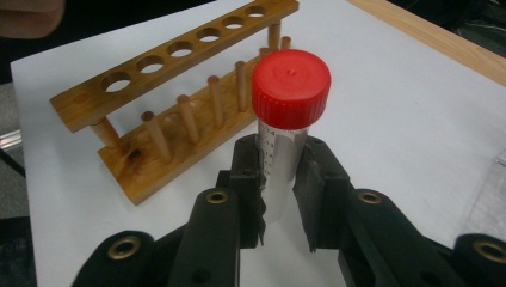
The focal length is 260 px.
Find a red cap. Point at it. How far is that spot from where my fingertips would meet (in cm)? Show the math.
Where the fingertips would meet: at (273, 158), depth ≈ 11.2 cm
Red cap: at (290, 78), depth ≈ 6.3 cm
Forward = object depth - fingertip depth = 6.3 - 11.2 = -4.9 cm
Right of the fingertips ≈ 0.0 cm
Down from the fingertips ≈ -2.2 cm
Distance = sqrt(forward^2 + right^2 + down^2) = sqrt((-4.9)^2 + 0.0^2 + (-2.2)^2) = 5.4 cm
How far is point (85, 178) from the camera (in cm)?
24.3
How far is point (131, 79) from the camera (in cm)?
19.8
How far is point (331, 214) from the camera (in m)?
0.076
